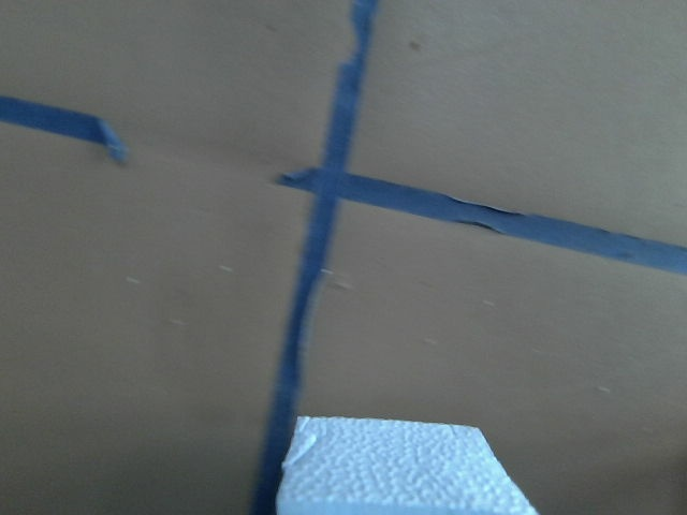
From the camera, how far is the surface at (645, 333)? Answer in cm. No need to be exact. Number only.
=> 18
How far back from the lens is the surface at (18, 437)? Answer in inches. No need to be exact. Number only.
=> 7
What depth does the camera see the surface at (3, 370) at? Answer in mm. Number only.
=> 188
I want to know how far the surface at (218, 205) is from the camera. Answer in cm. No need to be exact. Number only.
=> 19
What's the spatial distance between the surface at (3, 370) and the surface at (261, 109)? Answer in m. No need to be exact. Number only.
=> 0.14
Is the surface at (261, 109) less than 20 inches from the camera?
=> yes
